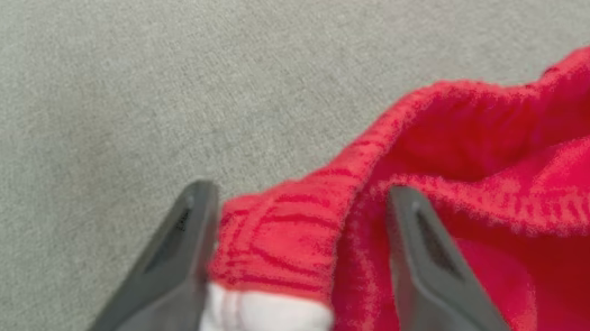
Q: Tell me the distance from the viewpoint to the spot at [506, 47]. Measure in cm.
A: ~24.1 cm
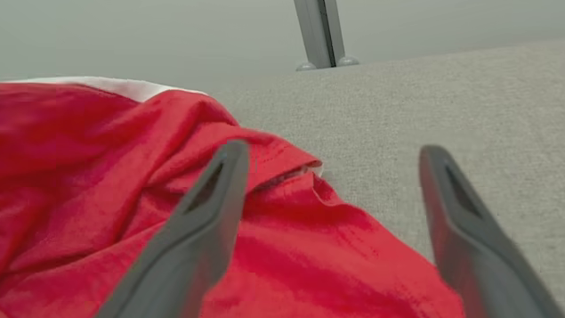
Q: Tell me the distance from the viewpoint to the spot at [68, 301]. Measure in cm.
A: ~22.0 cm
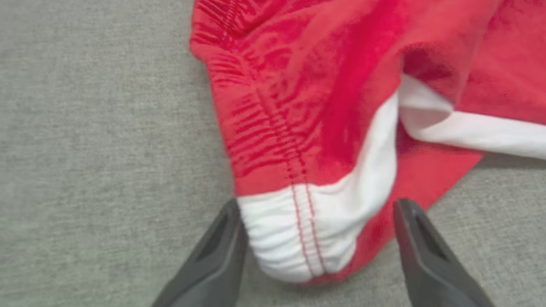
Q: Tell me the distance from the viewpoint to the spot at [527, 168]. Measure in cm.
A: ~13.4 cm
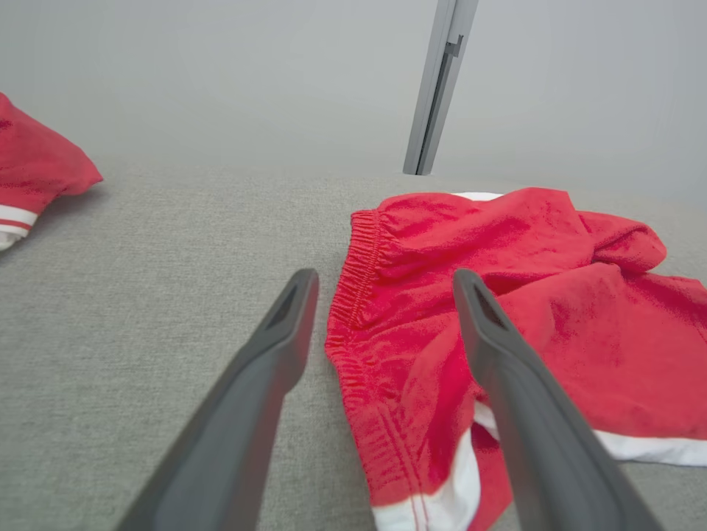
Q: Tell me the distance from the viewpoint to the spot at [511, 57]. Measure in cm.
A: ~60.0 cm
